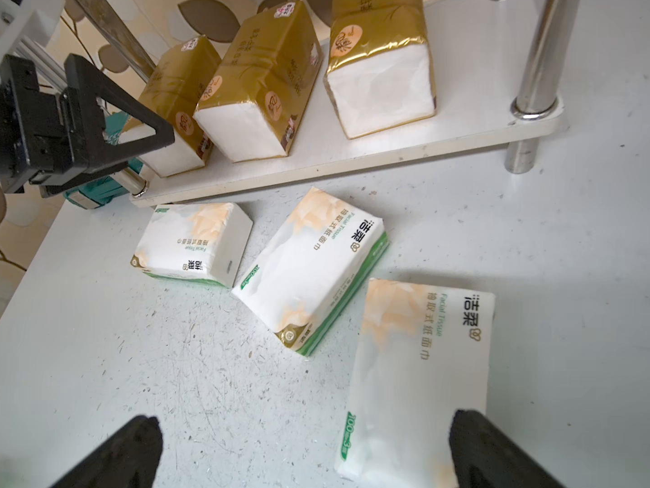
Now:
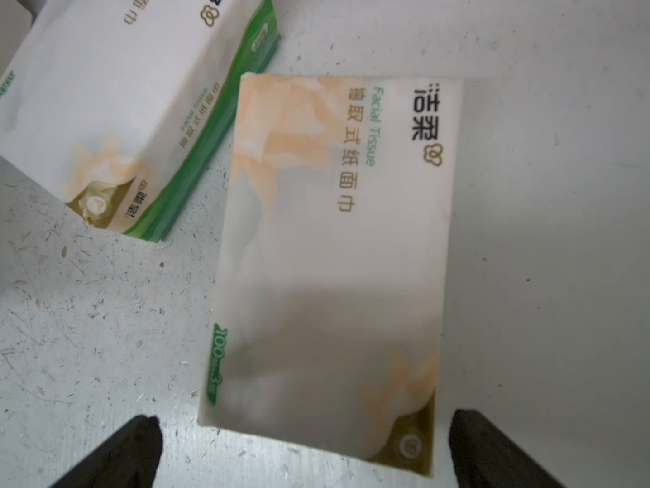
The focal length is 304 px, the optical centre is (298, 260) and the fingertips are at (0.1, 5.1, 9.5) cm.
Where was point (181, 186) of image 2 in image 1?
[325, 325]
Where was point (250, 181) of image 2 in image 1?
[372, 336]
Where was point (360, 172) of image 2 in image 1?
[433, 338]
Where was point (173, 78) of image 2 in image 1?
[333, 275]
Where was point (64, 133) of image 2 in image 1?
[279, 298]
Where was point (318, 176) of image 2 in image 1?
[410, 338]
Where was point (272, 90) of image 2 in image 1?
[386, 289]
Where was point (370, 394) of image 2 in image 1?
[437, 471]
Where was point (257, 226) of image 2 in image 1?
[375, 360]
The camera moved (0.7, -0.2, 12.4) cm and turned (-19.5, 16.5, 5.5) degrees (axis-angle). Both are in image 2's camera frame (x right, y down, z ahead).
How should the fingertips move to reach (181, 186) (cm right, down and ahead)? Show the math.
Match in image 1: (325, 325)
Lens distortion: small
Corrected for the turn = (325, 325) rotated by (19.5, -16.5, -5.5) degrees = (237, 221)
Disparity in x = 237 - 181 = 56 px
Pixels from centre = 237 - 298 = -61 px
Depth = (focal length * move right - pixels from centre * move ahead) / disparity = (304 * 0.7 - (-61) * 12.4) / 56 = (212.8 - (-756.4)) / 56 = 969.2 / 56 = 17.3 cm
Right of the camera: about -6.7 cm
Down from the camera: about -3.9 cm
Offset = (right, down, depth) - fingertips = (-6.7, -3.9, 17.3) - (0.1, 5.1, 9.5) = (-6.8, -9.0, 7.8) cm
Would the fingertips close on that exact spot? no
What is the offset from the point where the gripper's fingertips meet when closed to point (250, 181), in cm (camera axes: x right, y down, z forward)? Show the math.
Match in image 1: (372, 336)
Lens distortion: small, but non-square pixels can throw off triangulation
Depth by eye: about 12.4 cm
Right of the camera: about -2.0 cm
Down from the camera: about -3.0 cm
Offset = (right, down, depth) - fingertips = (-2.0, -3.0, 12.4) - (0.1, 5.1, 9.5) = (-2.1, -8.1, 2.9) cm
Would the fingertips close on that exact spot? no
